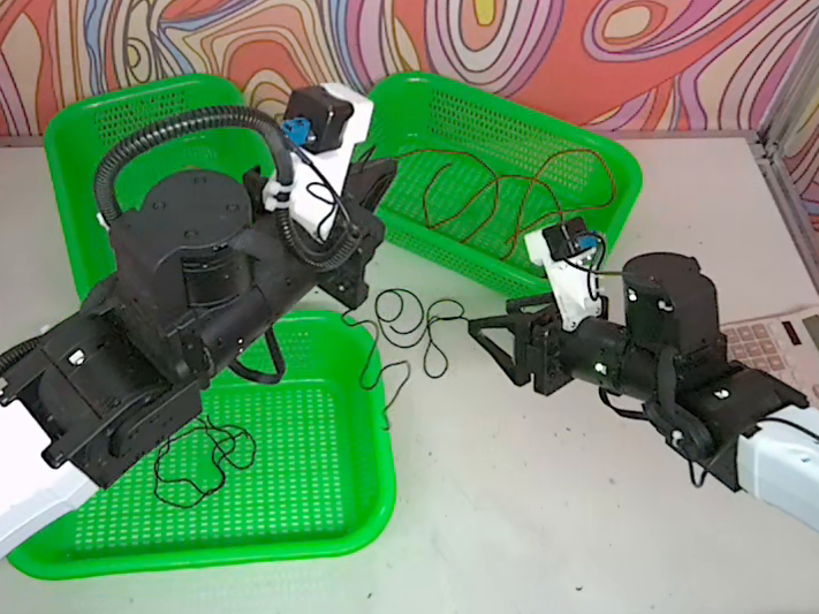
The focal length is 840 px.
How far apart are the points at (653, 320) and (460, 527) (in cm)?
34.9
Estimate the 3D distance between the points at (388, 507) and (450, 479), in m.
0.132
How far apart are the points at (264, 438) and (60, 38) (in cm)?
60.8
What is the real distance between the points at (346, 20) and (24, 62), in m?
0.446
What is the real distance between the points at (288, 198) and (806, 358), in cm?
76.7
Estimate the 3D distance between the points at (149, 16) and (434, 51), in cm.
39.3
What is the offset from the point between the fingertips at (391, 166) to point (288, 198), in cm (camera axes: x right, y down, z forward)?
-6.7, 2.6, -10.8
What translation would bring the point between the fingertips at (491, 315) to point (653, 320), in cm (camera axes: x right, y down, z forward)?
9.3, -1.5, -17.8
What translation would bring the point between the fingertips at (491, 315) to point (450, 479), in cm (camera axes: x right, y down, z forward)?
-2.9, 18.5, 7.7
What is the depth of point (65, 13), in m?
1.114
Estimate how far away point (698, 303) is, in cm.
63.0
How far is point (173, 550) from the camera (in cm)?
86.5
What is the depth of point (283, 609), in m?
0.827
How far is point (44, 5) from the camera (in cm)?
110.1
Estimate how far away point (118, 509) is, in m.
0.879
